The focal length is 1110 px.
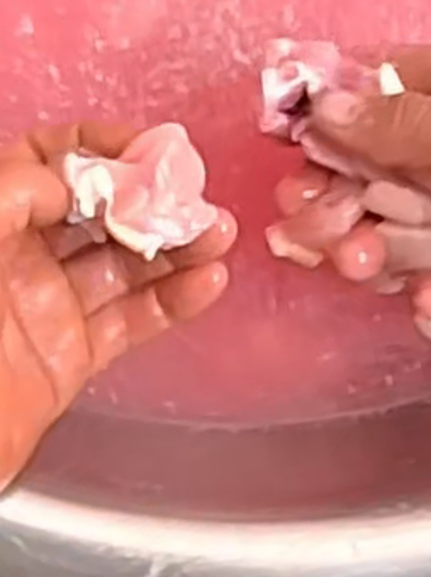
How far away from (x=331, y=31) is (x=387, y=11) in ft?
0.07

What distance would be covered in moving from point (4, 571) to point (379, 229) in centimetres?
15.4

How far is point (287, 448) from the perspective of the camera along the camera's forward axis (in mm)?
419

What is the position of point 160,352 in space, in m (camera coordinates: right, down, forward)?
(-0.021, 0.024, 0.421)

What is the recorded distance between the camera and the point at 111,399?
1.362ft

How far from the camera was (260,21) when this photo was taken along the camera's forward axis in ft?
1.32

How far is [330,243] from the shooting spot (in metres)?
0.35

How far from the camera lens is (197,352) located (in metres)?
0.42

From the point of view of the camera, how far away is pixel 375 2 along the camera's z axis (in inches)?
15.98

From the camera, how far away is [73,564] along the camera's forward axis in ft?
1.12

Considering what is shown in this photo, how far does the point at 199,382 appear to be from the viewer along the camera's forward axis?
41.9 centimetres

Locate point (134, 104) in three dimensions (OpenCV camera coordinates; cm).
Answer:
(-3.0, -6.8, 40.4)

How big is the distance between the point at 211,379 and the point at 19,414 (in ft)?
0.35

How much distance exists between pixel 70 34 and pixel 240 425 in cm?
15.5

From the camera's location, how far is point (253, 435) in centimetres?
41.4

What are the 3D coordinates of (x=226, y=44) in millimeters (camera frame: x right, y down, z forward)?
(4, -89, 403)

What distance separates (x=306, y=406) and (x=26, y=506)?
11.9 cm

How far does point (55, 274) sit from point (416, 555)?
0.14 metres
